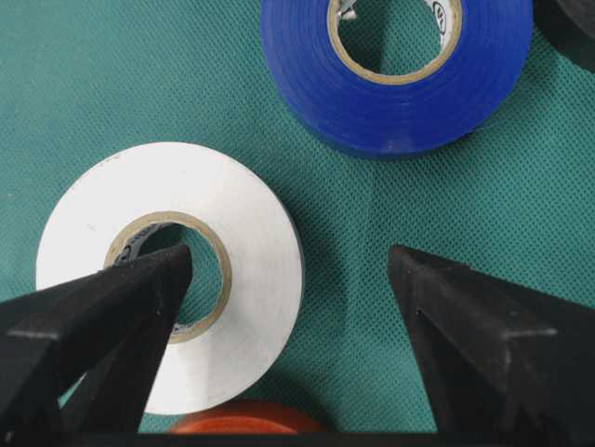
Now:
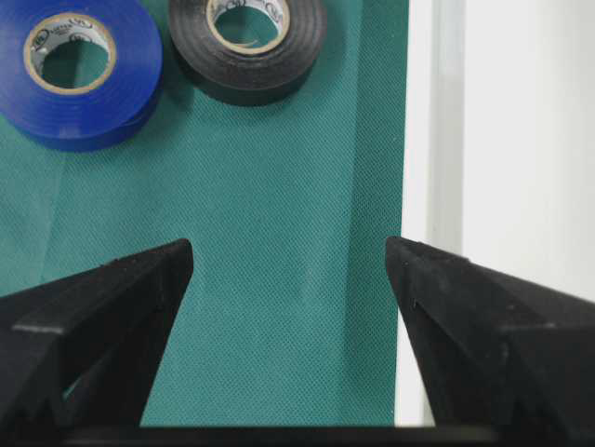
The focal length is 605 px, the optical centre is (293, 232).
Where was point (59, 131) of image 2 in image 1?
[382, 143]
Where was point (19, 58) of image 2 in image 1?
[322, 29]
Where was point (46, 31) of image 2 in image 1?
out of view
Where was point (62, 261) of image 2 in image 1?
[371, 314]
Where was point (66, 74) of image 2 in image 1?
[370, 41]
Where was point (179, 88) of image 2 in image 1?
[536, 56]
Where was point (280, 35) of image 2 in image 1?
out of view
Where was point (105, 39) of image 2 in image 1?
out of view
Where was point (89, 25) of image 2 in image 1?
out of view
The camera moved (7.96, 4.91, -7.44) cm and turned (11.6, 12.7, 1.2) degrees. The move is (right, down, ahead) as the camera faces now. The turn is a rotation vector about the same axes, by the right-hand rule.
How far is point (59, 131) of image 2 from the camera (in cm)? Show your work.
Same point in image 1: (382, 143)
Lens distortion: small
Corrected for the turn = (382, 143) rotated by (-11.6, -12.7, -1.2) degrees = (246, 266)
Shift in x = 246 - 59 = 187 px
Pixels from centre = 246 - 293 = -47 px
Depth = (focal length * move right - pixels from centre * move ahead) / shift = (605 * 7.96 - (-47) * (-7.44)) / 187 = (4815.8 - 349.68) / 187 = 4466.12 / 187 = 23.9 cm
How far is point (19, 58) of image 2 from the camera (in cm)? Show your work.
Same point in image 1: (322, 29)
Lens distortion: small
Corrected for the turn = (322, 29) rotated by (-11.6, -12.7, -1.2) degrees = (185, 158)
Shift in x = 185 - 19 = 166 px
Pixels from centre = 185 - 293 = -108 px
Depth = (focal length * move right - pixels from centre * move ahead) / shift = (605 * 7.96 - (-108) * (-7.44)) / 166 = (4815.8 - 803.52) / 166 = 4012.28 / 166 = 24.2 cm
